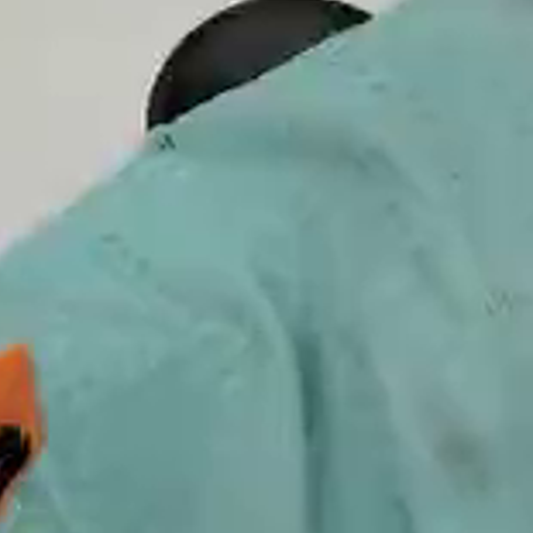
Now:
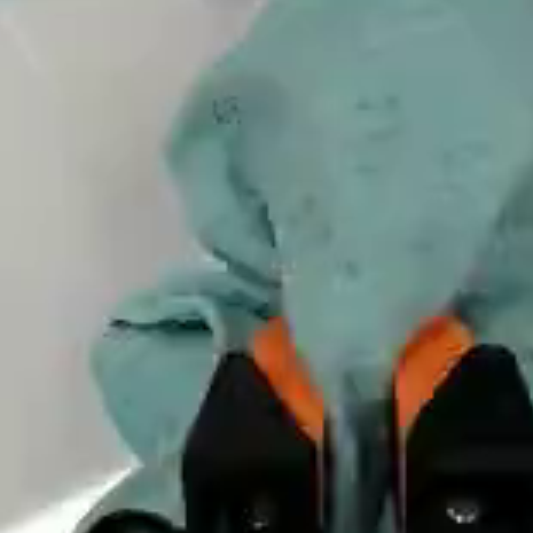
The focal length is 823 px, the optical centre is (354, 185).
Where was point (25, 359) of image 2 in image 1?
out of view
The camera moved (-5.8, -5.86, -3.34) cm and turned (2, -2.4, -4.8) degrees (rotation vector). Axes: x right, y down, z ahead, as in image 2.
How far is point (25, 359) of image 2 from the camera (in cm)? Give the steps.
Match in image 1: out of view, so can't triangulate
Depth by eye ≈ 28.6 cm
